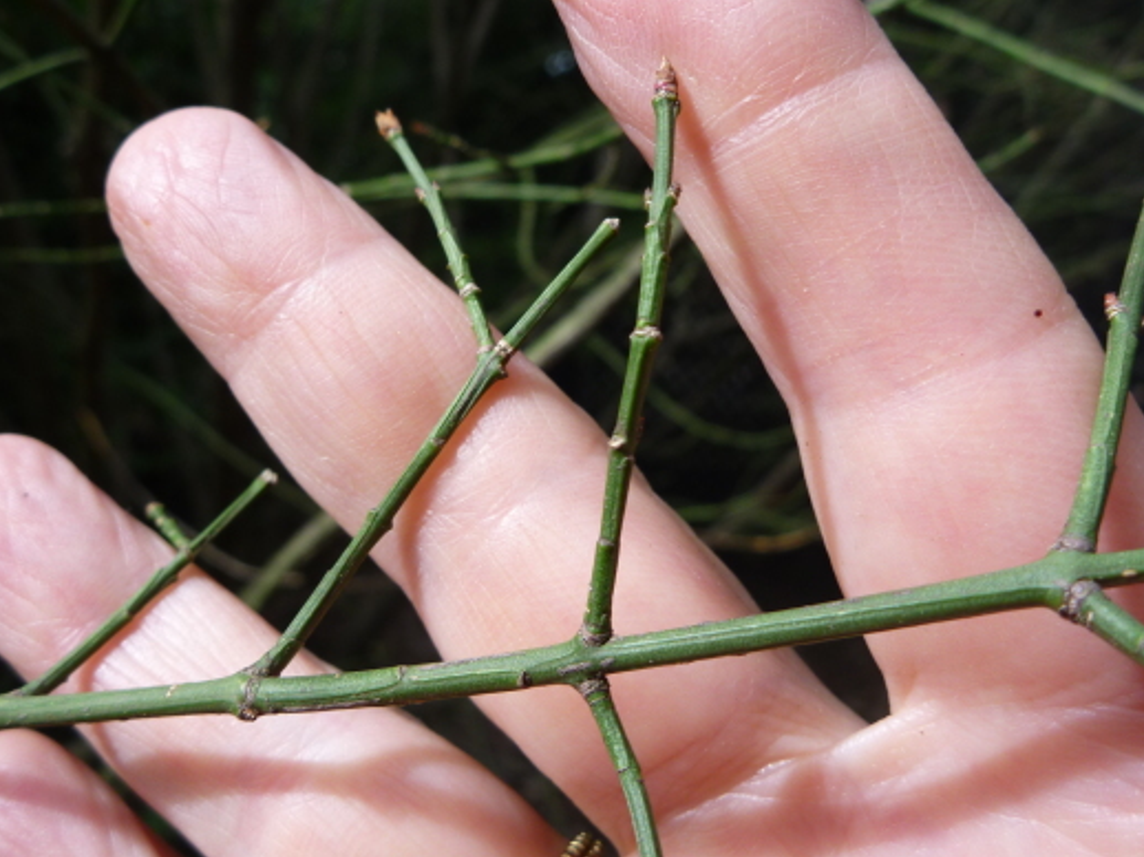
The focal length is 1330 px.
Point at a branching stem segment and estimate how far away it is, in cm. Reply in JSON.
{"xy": [634, 365], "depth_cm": 10.9}
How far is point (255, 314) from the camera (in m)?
0.144
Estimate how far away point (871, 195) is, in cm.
12.7
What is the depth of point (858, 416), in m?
0.131
